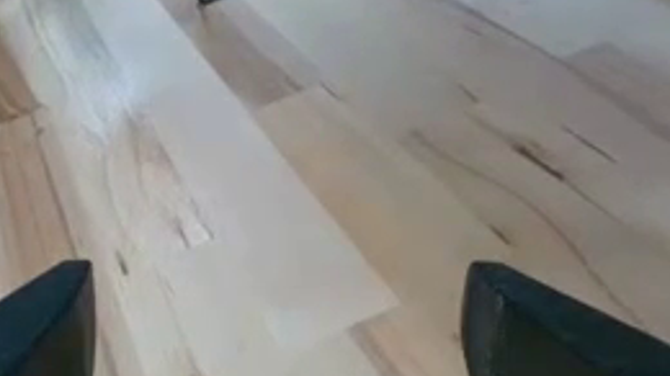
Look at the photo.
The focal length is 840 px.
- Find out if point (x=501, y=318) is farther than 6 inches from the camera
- No.
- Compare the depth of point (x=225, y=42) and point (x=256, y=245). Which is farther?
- I think point (x=225, y=42).
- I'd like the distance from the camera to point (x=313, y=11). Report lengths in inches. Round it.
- I'd say 18 inches.
